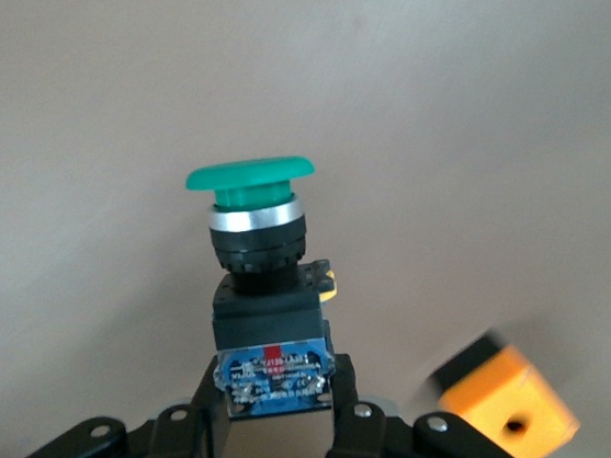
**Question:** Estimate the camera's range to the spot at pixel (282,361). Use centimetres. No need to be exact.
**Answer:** 13 cm

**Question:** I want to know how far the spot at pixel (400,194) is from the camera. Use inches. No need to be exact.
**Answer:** 14 in

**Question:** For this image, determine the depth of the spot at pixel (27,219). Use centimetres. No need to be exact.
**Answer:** 34 cm

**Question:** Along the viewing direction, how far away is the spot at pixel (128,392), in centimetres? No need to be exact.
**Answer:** 38 cm

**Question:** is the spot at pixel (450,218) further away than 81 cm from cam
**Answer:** No

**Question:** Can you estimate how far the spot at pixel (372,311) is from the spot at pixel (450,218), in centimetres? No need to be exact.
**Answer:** 10 cm

